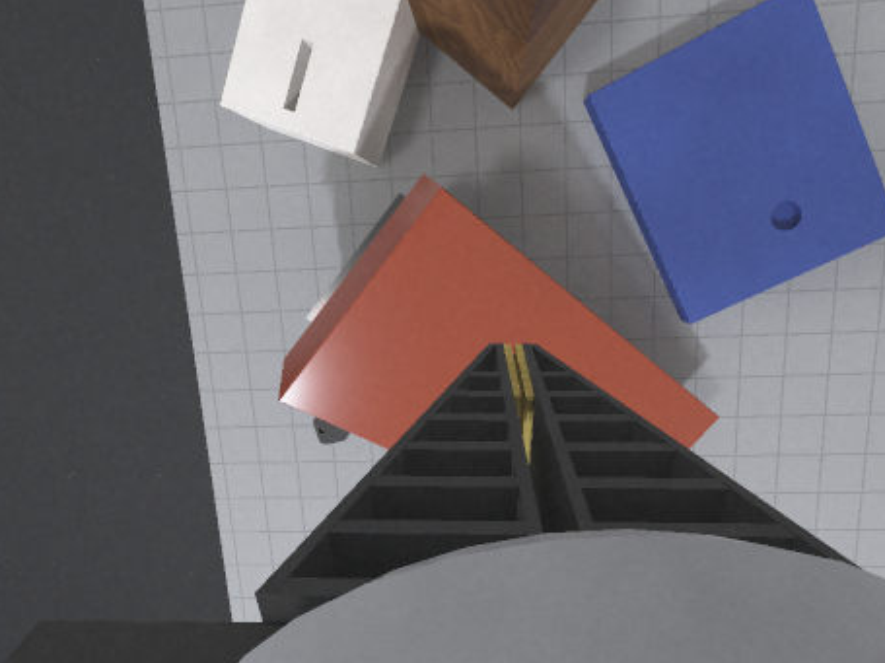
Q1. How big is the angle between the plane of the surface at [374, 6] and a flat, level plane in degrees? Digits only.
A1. 0

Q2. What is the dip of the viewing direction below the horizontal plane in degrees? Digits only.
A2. 77

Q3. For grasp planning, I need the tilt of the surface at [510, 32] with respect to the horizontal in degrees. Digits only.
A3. 90

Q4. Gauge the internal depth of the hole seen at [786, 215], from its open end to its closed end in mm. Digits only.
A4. 5

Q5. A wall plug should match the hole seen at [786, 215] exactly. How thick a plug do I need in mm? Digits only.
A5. 15

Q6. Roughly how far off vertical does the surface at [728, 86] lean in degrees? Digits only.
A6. 90

